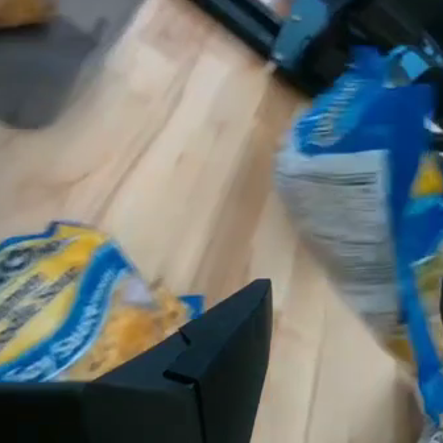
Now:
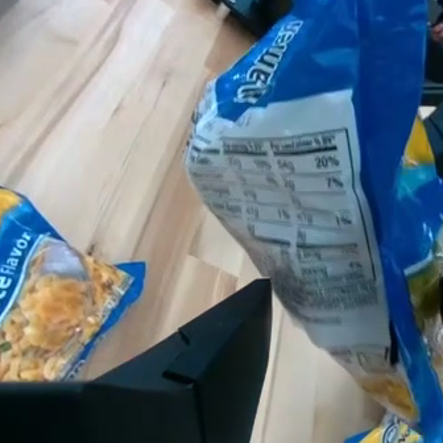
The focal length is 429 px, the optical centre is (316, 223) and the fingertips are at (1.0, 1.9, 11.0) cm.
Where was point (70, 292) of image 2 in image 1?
[144, 320]
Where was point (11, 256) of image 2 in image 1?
[98, 288]
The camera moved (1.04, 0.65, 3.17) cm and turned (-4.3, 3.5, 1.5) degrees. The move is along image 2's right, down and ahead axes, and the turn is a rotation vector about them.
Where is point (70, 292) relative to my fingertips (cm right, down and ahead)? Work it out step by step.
In image 1: (144, 320)
Lens distortion: small
With the camera's turn undone = (144, 320) rotated by (4.3, -3.5, -1.5) degrees = (118, 294)
Disparity in x = 118 - 70 = 48 px
Pixels from centre = 118 - 316 = -198 px
Depth = (focal length · move right - pixels from centre · move ahead) / disparity = (429 · 1.04 - (-198) · 3.17) / 48 = (446.16 - (-627.66)) / 48 = 1073.82 / 48 = 22.4 cm
Right of the camera = (x - centre x) · depth / focal length = (70 - 316) · 22.4 / 429 = -12.8 cm
Down from the camera = (y - centre y) · depth / focal length = (292 - 223) · 22.4 / 429 = 3.6 cm
Offset = (right, down, depth) - fingertips = (-12.8, 3.6, 22.4) - (1.0, 1.9, 11.0) = (-13.8, 1.7, 11.4) cm
Is that point where the fingertips would close? no
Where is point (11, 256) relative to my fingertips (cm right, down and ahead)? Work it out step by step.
In image 1: (98, 288)
Lens distortion: small
With the camera's turn undone = (98, 288) rotated by (4.3, -3.5, -1.5) degrees = (68, 263)
Disparity in x = 68 - 11 = 57 px
Pixels from centre = 68 - 316 = -248 px
Depth = (focal length · move right - pixels from centre · move ahead) / disparity = (429 · 1.04 - (-248) · 3.17) / 57 = (446.16 - (-786.16)) / 57 = 1232.32 / 57 = 21.6 cm
Right of the camera ≈ -15.6 cm
Down from the camera ≈ 1.7 cm
Offset = (right, down, depth) - fingertips = (-15.6, 1.7, 21.6) - (1.0, 1.9, 11.0) = (-16.6, -0.2, 10.6) cm
Is that point where the fingertips would close? no
